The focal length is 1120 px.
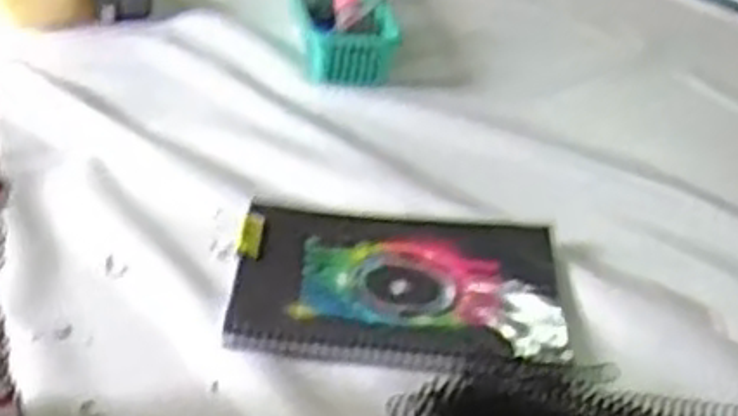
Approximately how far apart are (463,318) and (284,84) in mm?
343

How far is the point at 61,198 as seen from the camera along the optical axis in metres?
0.786

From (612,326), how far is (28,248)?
0.377 metres

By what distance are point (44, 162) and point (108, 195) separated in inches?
2.40

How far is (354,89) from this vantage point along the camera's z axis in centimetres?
97.6

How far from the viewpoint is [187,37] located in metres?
0.997

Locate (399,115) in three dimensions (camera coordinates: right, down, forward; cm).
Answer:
(2.5, -7.7, 94.6)

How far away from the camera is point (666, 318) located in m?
0.726

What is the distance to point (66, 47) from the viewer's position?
97.3cm

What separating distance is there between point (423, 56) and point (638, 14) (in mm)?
253

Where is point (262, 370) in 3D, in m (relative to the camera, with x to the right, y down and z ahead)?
(-0.061, 0.094, 0.645)

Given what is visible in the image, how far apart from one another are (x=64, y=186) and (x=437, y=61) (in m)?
0.378

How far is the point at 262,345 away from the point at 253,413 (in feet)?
0.176

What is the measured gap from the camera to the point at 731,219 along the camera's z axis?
0.823 metres

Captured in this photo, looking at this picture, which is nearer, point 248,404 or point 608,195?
point 248,404

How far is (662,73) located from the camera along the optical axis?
1.121 meters

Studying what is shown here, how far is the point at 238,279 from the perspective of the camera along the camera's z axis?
2.333 ft

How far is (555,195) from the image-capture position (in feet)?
2.899

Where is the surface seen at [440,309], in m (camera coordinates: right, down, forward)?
(0.045, 0.064, 0.706)
